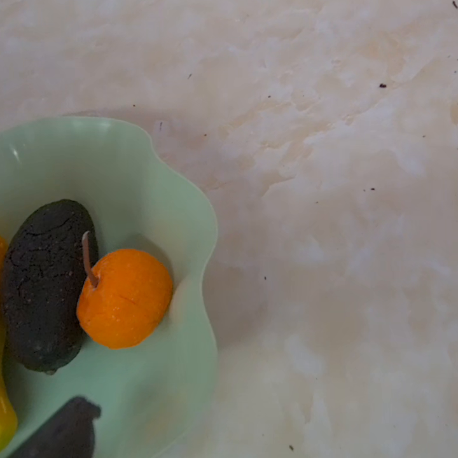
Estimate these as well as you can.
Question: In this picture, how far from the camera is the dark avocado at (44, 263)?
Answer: about 23.8 centimeters

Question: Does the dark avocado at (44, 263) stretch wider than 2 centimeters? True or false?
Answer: true

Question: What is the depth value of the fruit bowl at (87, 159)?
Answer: about 26.7 centimeters

